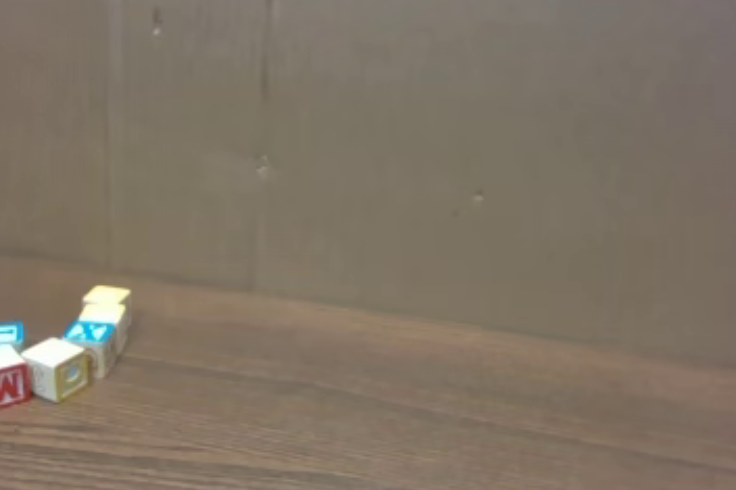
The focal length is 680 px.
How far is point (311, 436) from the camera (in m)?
0.44
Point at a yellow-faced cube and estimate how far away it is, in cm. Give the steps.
Pixel: (57, 359)
Opposite edges: (50, 338), (67, 396)
Apparent span = sqrt((67 - 50)**2 + (396 - 338)**2) = 60 px
Real span ~ 4.1 cm
Distance = focal length * real span / apparent span = 680 * 4.1 / 60 = 46.5 cm
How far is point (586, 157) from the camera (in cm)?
54.2
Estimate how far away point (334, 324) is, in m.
0.60
